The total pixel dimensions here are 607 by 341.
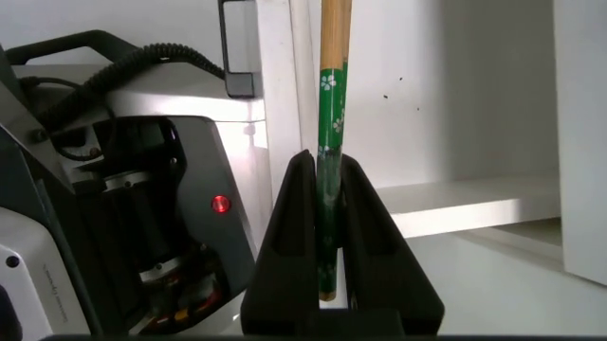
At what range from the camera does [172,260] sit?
1.575 ft

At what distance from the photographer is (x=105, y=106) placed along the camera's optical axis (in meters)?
0.396

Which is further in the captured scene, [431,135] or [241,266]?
[241,266]

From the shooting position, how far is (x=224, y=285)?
468 millimetres

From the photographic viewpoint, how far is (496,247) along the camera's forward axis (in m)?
0.223

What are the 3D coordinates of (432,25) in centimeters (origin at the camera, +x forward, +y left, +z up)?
(31.7, -13.5, 14.9)

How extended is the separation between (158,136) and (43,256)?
28.7 centimetres

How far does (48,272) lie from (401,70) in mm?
333

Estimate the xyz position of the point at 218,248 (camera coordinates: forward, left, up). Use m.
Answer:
(0.448, 0.121, -0.115)

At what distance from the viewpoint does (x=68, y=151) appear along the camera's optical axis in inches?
16.66

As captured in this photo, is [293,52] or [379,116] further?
[379,116]

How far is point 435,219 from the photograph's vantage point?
0.206 meters

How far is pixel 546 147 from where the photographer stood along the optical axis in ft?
1.117

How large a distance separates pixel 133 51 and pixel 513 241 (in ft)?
1.562

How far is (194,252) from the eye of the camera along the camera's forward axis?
1.659 feet

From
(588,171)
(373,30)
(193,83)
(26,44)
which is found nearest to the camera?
(588,171)

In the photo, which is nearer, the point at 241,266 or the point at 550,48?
the point at 550,48

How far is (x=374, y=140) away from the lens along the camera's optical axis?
0.322 meters

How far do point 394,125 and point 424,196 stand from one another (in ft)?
0.311

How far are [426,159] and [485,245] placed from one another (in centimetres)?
11.6

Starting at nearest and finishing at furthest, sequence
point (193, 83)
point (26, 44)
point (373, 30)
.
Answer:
point (373, 30)
point (193, 83)
point (26, 44)

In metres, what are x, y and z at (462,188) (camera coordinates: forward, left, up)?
(0.284, -0.147, -0.017)

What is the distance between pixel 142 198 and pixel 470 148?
44.5cm
